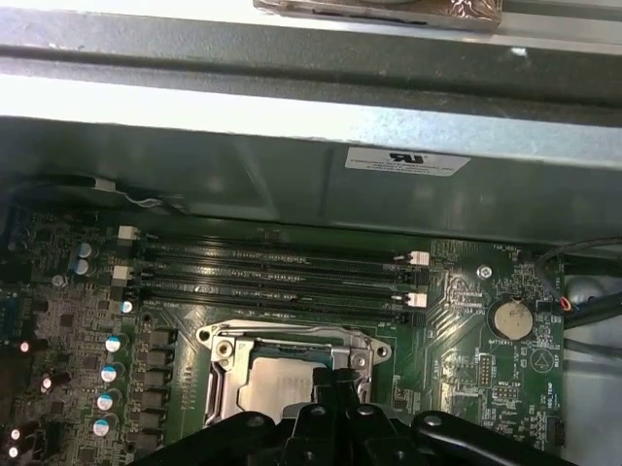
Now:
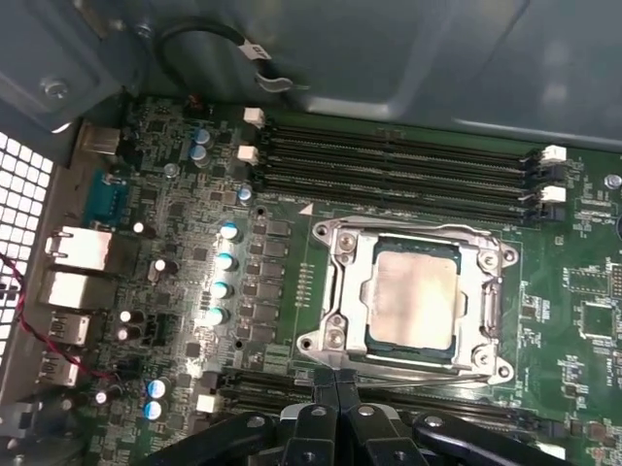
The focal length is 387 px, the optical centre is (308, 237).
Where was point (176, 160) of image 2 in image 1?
[64, 270]
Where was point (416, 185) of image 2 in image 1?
[293, 288]
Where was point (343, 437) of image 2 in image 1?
on the gripper
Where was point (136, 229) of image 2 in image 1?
[23, 349]
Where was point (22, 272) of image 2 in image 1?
out of view
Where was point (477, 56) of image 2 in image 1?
[313, 199]
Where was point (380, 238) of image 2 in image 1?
[256, 343]
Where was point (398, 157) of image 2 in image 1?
[276, 260]
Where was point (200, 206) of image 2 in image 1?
[89, 315]
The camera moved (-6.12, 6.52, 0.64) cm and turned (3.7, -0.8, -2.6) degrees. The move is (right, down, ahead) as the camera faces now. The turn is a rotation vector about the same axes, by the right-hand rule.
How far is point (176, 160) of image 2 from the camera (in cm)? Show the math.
In image 1: (64, 270)
Lens distortion: small
Without the rotation = (64, 270) rotated by (-3.7, 0.8, 2.6) degrees = (68, 284)
Parallax in y = 284 - 160 = 124 px
Pixels from centre = 284 - 237 = 47 px
Depth = (focal length · move down - pixels from centre · move ahead) / parallax = (387 · 6.52 - 47 · 0.64) / 124 = (2523.24 - 30.08) / 124 = 2493.16 / 124 = 20.1 cm
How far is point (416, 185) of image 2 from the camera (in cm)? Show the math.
In image 1: (293, 288)
Lens distortion: small
Without the rotation = (293, 288) rotated by (-3.7, 0.8, 2.6) degrees = (295, 313)
Parallax in y = 313 - 185 = 128 px
Pixels from centre = 313 - 237 = 76 px
Depth = (focal length · move down - pixels from centre · move ahead) / parallax = (387 · 6.52 - 76 · 0.64) / 128 = (2523.24 - 48.64) / 128 = 2474.6 / 128 = 19.3 cm
